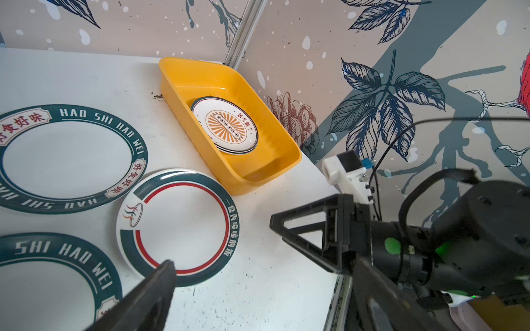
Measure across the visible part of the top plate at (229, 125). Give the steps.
Physical span ~ 18.6 cm
Opposite edges: (207, 96), (248, 152)
Apparent span = sqrt((248 - 207)**2 + (152 - 96)**2) = 69 px
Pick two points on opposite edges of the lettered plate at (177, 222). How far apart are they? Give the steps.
Physical span ~ 17.6 cm
Opposite edges: (121, 208), (236, 244)
Apparent span = sqrt((236 - 121)**2 + (244 - 208)**2) = 121 px
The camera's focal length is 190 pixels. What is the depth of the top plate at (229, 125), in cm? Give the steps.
Depth = focal length * physical span / apparent span = 190 * 18.6 / 69 = 51.2 cm
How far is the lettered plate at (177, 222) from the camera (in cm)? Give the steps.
Depth = focal length * physical span / apparent span = 190 * 17.6 / 121 = 27.6 cm
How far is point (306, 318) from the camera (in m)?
0.325
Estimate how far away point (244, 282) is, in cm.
30.6
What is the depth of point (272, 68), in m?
0.683
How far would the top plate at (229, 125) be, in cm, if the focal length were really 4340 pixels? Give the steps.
Depth = focal length * physical span / apparent span = 4340 * 18.6 / 69 = 1169.9 cm
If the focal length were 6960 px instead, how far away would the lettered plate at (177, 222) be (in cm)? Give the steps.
Depth = focal length * physical span / apparent span = 6960 * 17.6 / 121 = 1012.4 cm
